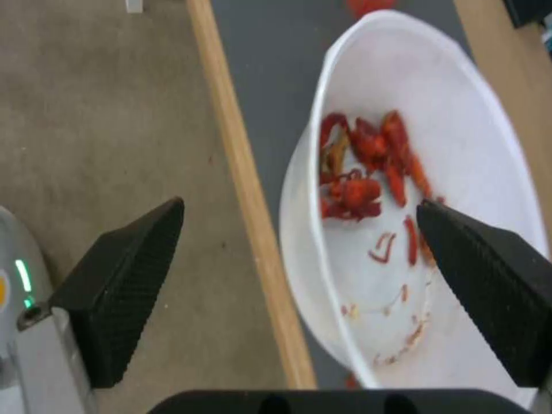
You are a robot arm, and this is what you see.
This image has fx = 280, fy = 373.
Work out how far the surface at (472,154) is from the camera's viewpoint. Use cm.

27.5 cm

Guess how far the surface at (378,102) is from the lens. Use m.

0.286 m

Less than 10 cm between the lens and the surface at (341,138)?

No

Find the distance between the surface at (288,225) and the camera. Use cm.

21.7 cm

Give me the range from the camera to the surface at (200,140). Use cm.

105.3 cm

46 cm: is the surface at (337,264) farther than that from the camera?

No

